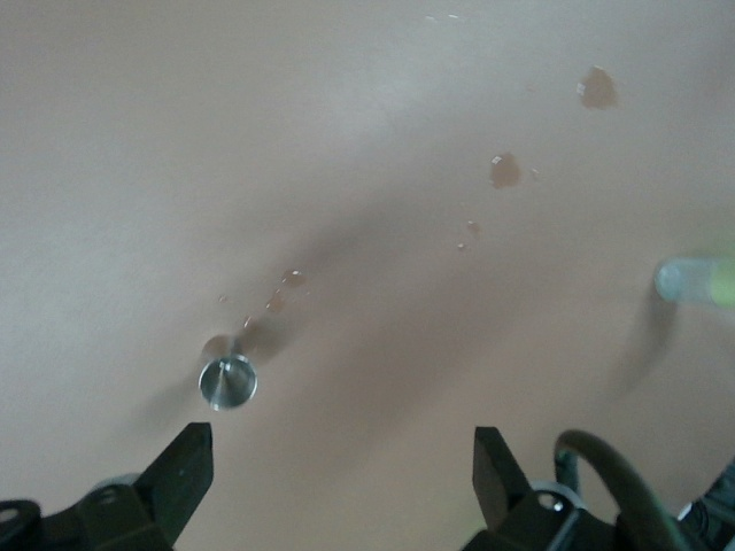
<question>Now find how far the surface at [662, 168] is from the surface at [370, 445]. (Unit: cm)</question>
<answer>Estimated: 64.0 centimeters.</answer>
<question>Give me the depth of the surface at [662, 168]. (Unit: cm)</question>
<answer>It's 72.3 centimeters away.</answer>
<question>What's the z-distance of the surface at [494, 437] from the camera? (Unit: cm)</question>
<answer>That's 14.0 centimeters.</answer>
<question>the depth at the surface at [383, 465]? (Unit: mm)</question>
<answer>574 millimeters.</answer>
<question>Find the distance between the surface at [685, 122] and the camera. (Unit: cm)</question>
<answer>Maybe 73.5 centimeters.</answer>
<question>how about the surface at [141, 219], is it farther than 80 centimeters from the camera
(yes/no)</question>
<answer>no</answer>
